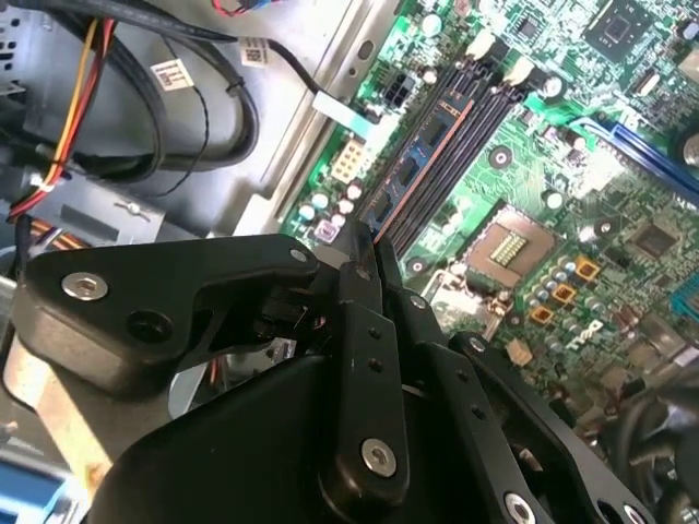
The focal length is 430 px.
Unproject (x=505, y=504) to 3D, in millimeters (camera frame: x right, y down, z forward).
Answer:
(23, 36, 63)

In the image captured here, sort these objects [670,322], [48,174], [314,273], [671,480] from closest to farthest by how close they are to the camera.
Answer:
[314,273], [48,174], [671,480], [670,322]

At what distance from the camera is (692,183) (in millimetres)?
221

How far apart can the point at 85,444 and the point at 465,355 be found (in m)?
0.085

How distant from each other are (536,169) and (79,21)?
218mm

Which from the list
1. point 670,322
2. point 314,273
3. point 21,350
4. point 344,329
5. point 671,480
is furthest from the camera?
point 670,322

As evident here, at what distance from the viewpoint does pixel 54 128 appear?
9.10 inches

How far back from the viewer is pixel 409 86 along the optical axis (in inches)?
7.66

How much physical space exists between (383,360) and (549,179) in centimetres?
18.4

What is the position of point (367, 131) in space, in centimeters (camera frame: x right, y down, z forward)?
(0.9, -5.9, 19.6)

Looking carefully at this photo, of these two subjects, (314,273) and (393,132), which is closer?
(314,273)

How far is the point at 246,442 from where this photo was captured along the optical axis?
2.50 inches

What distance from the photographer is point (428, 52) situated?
0.198 metres

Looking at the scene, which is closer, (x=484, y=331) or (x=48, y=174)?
(x=48, y=174)

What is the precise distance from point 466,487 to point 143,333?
5.7 centimetres

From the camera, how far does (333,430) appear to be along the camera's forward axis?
2.57 inches

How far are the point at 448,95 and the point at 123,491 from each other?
199 mm

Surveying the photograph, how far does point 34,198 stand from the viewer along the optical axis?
0.187 meters

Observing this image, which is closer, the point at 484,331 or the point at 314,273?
the point at 314,273

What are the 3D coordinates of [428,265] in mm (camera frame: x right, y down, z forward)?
(47, 3, 253)

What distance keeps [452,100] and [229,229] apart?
14.5 centimetres

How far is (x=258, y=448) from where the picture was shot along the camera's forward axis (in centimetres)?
6.4

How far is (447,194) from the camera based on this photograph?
225 mm
